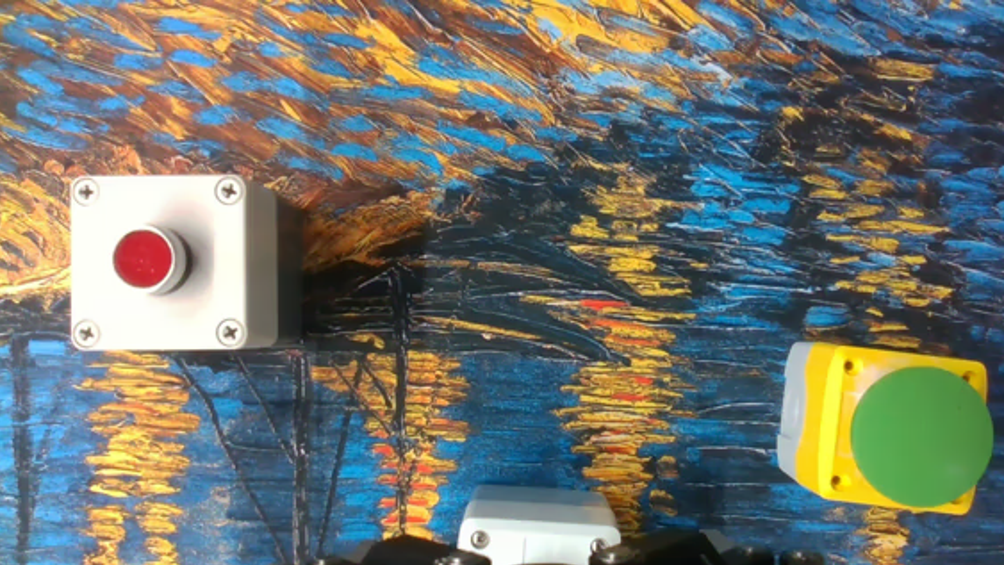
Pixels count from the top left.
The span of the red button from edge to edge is 2.3 centimeters.
